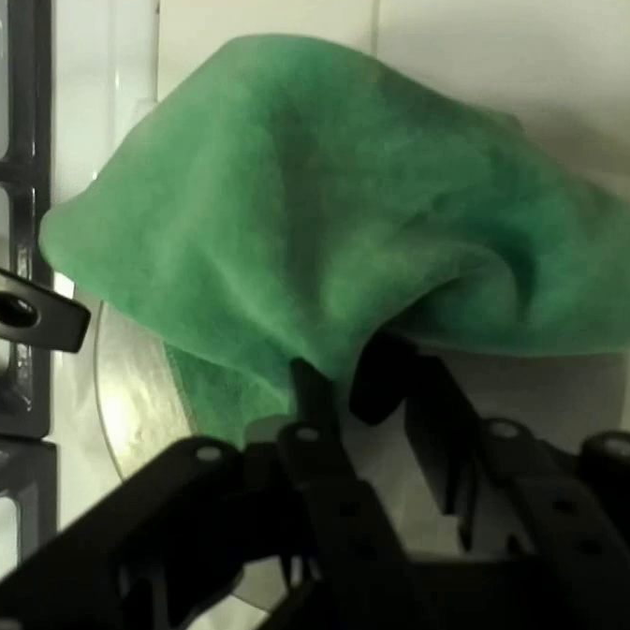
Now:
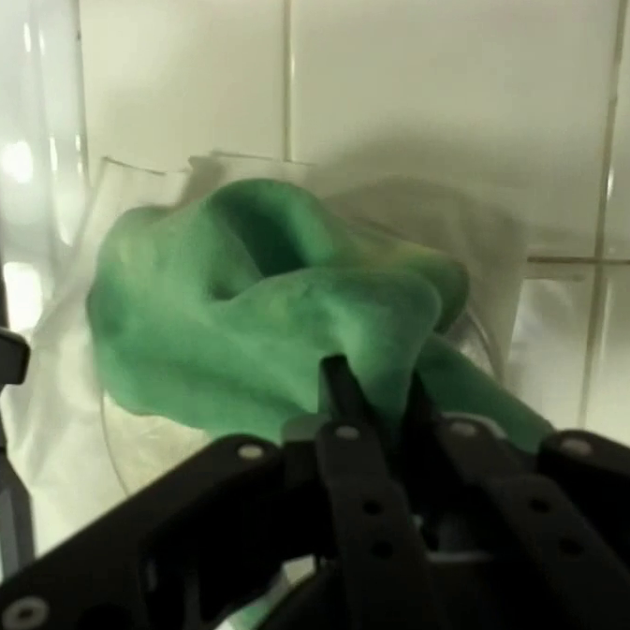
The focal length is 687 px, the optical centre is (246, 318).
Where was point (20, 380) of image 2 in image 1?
[76, 348]
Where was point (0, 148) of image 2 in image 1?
[63, 122]
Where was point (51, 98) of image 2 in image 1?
[121, 73]
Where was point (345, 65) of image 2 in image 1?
[434, 52]
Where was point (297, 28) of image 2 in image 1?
[385, 12]
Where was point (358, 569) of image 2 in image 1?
on the gripper
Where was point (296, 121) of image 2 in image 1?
hidden
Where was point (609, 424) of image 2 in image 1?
out of view
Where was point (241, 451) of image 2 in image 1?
on the gripper
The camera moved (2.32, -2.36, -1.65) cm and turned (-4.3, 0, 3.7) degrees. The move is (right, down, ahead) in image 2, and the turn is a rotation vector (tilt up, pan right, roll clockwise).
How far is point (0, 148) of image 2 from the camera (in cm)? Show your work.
Match in image 1: (63, 122)
Lens distortion: small
Corrected for the turn = (63, 122) rotated by (4.3, 0, -3.7) degrees = (44, 78)
Disparity in y = 78 - 148 = -70 px
Pixels from centre = 78 - 318 = -240 px
Depth = (focal length · move down - pixels from centre · move ahead) / disparity = (687 · (-2.36) - (-240) · (-1.65)) / (-70) = (-1621.32 - 396) / (-70) = -2017.32 / (-70) = 28.8 cm
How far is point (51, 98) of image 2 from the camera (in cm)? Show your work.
Match in image 1: (121, 73)
Lens distortion: small
Corrected for the turn = (121, 73) rotated by (4.3, 0, -3.7) degrees = (100, 22)
Disparity in y = 22 - 98 = -76 px
Pixels from centre = 22 - 318 = -296 px
Depth = (focal length · move down - pixels from centre · move ahead) / disparity = (687 · (-2.36) - (-296) · (-1.65)) / (-76) = (-1621.32 - 488.4) / (-76) = -2109.72 / (-76) = 27.8 cm
